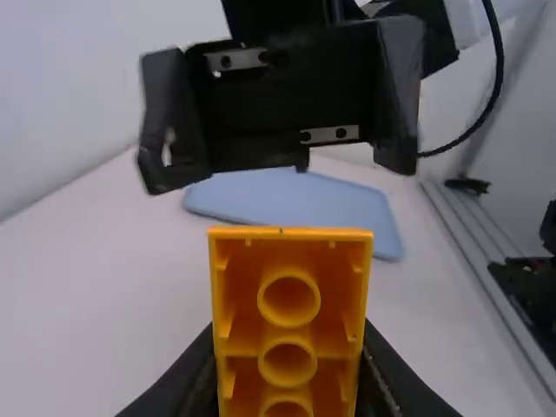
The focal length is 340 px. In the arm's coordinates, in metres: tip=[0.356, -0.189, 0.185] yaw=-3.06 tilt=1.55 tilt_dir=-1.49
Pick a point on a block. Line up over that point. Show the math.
Block: at (291, 322)
Spot straight below the gripper: below the picture
Offset right in the picture ~ -0.002 m
Offset up in the picture ~ -0.014 m (measured in the arm's xy plane; from this camera angle, the point appears above the landing spot)
Picture right, in the arm's axes = (cos(yaw), sin(yaw)) = (cos(-3.06), sin(-3.06)) = (-0.997, -0.082)
Picture up, in the arm's axes = (-sin(yaw), cos(yaw)) = (0.082, -0.997)
Move = offset right * picture right + offset up * picture up = -0.002 * (-0.997, -0.082) + (-0.014) * (0.082, -0.997) = (0.001, 0.014) m
New position = tip + move = (0.356, -0.189) + (0.001, 0.014) = (0.357, -0.175) m
Length of the move = sqrt(0.001**2 + 0.014**2) = 0.014 m
Lined up before moving (within 0.02 m)? 0.014 < 0.02, so yes
